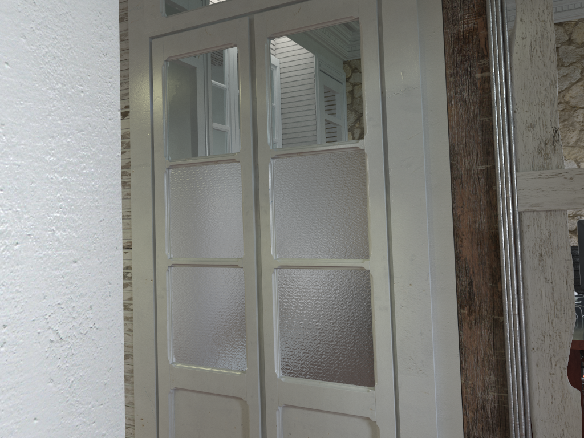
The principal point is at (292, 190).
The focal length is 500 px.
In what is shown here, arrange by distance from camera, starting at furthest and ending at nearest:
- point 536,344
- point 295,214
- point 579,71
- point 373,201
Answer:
point 579,71 > point 295,214 > point 373,201 > point 536,344

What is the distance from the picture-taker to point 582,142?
3956mm

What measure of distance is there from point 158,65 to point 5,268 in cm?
201

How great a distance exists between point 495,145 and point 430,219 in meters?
0.30

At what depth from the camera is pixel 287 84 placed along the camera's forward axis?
1892 millimetres

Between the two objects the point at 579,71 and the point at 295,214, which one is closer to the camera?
the point at 295,214

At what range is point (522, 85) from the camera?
1532mm

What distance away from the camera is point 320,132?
1.82 metres

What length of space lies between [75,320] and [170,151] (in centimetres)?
186

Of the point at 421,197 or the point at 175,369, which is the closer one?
the point at 421,197

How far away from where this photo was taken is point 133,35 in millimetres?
2239

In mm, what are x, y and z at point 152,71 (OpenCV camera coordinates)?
(-610, -524, 2208)

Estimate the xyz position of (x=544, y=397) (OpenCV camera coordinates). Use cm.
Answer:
(74, 60, 148)

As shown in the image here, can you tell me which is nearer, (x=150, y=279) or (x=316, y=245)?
(x=316, y=245)

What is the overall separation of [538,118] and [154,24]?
158cm

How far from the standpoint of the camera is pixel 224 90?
2.02 meters

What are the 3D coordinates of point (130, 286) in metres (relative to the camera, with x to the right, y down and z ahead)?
(-0.70, 0.42, 2.20)

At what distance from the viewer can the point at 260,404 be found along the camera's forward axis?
6.22 ft

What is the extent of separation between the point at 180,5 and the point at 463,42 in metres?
1.19

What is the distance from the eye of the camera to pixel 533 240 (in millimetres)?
1503

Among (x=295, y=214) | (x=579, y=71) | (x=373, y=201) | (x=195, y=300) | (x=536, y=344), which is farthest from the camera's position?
(x=579, y=71)

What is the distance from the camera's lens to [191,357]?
2.05m

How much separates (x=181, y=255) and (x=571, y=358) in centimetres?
226
